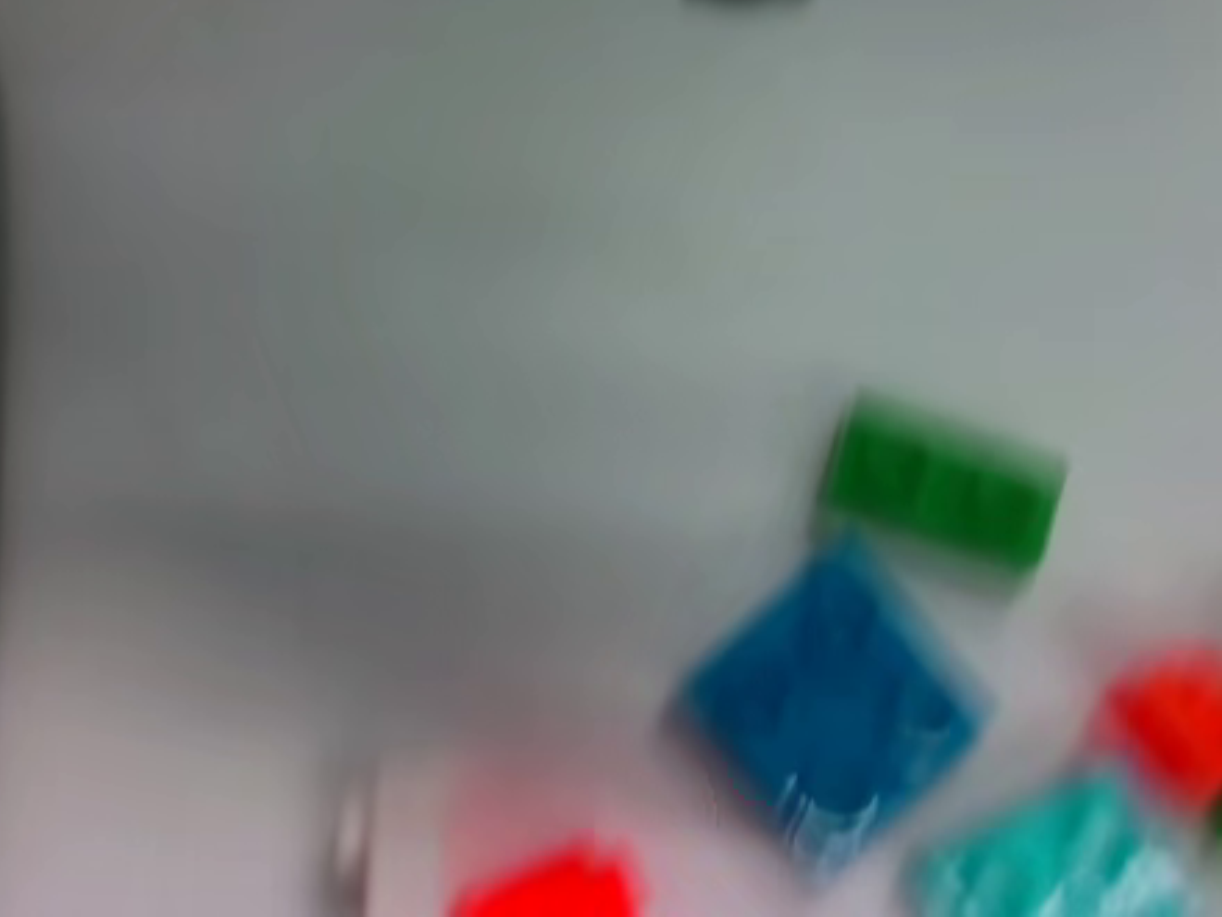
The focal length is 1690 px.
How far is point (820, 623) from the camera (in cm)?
23.6
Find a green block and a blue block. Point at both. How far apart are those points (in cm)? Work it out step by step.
Green block: pixel (948, 484), depth ≈ 24.3 cm
Blue block: pixel (837, 709), depth ≈ 23.4 cm
Difference in the image plane ≈ 3.4 cm
Depth difference = 24.3 − 23.4 = 0.9 cm
Total distance = √(difference in the image plane² + depth difference²) = √(3.4² + 0.9²) = 3.5 cm
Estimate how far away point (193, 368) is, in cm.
25.2
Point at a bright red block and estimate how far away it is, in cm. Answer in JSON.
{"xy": [1178, 715], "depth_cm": 23.5}
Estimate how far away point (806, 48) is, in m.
0.270
